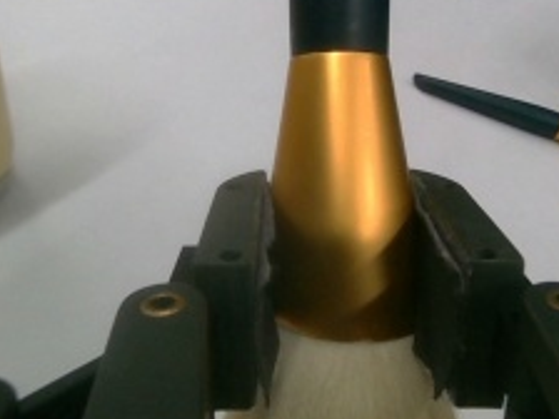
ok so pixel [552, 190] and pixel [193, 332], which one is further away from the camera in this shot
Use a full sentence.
Looking at pixel [552, 190] and pixel [193, 332], the one further back is pixel [552, 190].
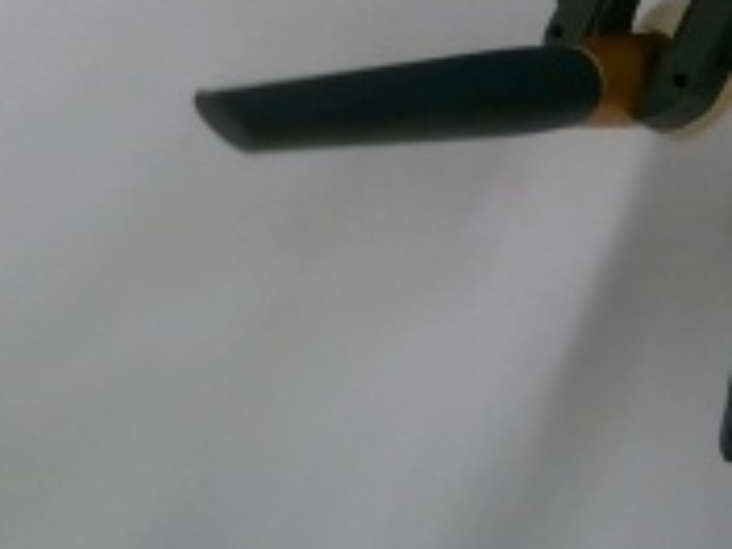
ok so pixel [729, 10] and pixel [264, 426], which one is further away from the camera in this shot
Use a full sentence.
Looking at pixel [729, 10] and pixel [264, 426], the one further back is pixel [264, 426].
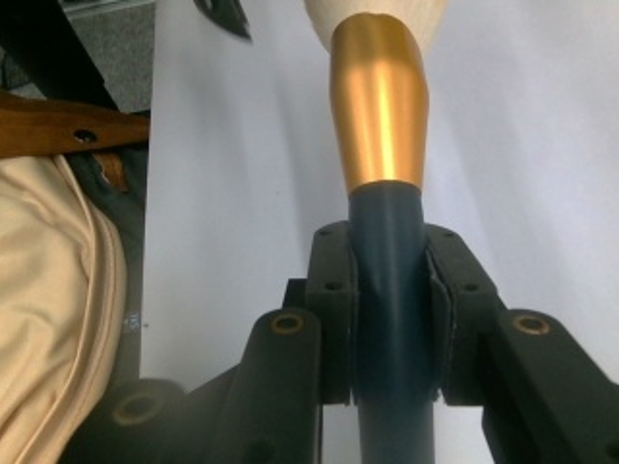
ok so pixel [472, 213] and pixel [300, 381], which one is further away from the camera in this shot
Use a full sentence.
Looking at pixel [472, 213] and pixel [300, 381], the one further back is pixel [472, 213].
